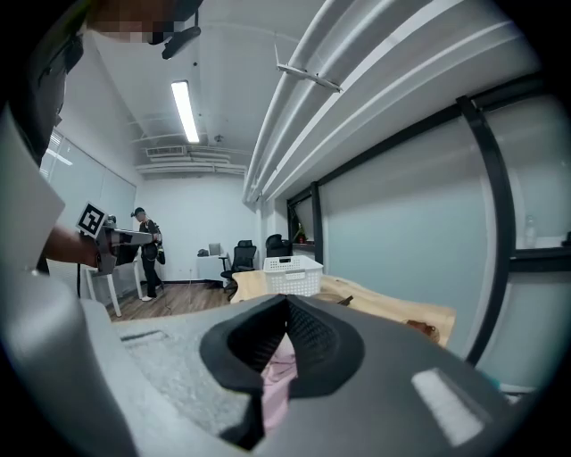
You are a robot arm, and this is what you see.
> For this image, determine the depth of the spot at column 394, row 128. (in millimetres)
About 666 millimetres.
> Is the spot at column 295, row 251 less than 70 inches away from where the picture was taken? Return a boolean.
False
